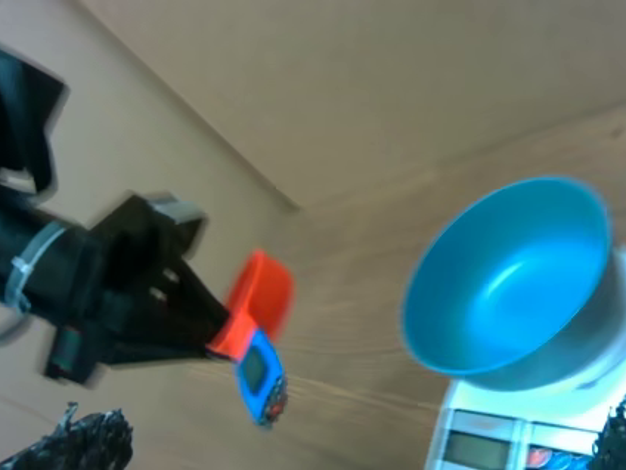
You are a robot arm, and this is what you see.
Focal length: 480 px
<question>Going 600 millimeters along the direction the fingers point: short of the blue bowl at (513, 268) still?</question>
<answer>No.</answer>
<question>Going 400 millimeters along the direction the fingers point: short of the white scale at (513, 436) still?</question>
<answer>No.</answer>
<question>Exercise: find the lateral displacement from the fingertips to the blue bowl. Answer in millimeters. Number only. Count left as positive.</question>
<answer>-123</answer>
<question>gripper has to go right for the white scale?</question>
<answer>Yes.</answer>
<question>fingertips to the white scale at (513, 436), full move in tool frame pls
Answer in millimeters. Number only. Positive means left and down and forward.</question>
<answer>(-104, 185, 190)</answer>
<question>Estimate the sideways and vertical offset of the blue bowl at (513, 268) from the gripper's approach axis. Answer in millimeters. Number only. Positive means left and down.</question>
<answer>(-123, 103)</answer>
